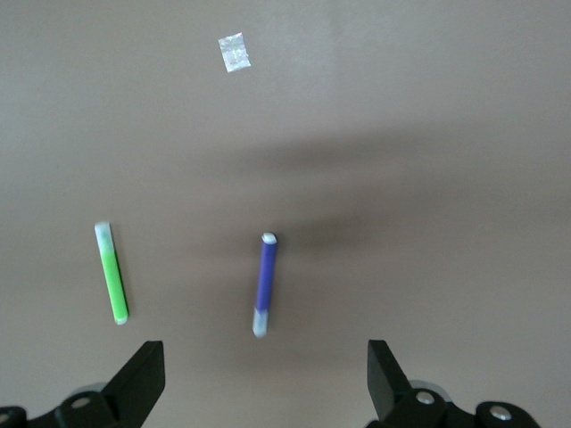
fingertip distance (the green pen):
0.316 m.
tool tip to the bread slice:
Not in frame.
